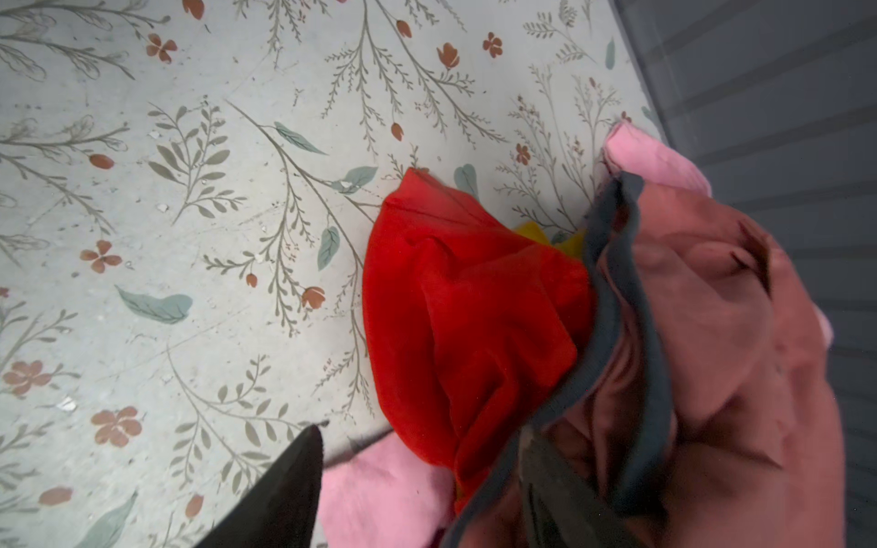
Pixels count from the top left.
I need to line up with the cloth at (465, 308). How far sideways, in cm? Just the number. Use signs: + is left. -2.3
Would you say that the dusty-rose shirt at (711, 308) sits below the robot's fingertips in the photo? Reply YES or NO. NO
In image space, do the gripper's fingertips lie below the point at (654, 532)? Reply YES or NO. NO
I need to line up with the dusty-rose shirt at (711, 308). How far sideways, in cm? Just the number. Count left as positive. -14.5
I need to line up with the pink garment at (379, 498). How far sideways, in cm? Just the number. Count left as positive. 2.2
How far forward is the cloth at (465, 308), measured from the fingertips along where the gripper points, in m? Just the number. 0.065
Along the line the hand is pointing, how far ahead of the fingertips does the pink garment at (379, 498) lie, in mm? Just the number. 35
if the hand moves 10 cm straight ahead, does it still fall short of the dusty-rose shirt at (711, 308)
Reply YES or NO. NO
